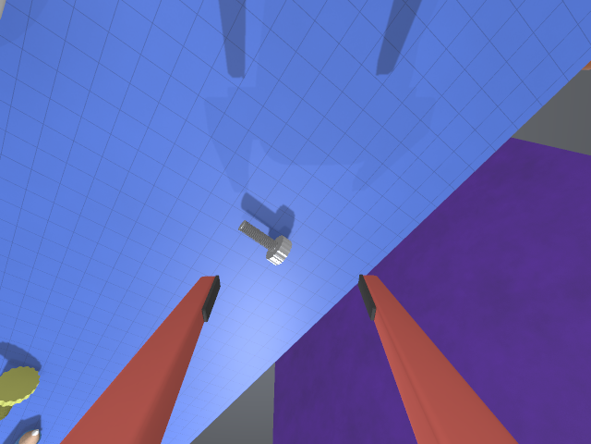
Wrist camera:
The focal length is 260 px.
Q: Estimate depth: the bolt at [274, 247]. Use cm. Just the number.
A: 16.7
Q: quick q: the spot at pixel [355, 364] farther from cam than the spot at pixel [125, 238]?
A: yes
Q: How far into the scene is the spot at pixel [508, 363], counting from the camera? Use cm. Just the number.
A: 32.3
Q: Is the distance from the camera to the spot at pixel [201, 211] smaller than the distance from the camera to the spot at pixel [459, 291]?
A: yes
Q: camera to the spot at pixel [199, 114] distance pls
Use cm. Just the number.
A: 14.0
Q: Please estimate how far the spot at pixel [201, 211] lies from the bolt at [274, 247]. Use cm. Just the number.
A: 5.3
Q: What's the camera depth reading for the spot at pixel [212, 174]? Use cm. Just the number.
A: 15.6
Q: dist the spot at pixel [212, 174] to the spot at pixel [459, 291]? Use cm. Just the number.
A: 44.2
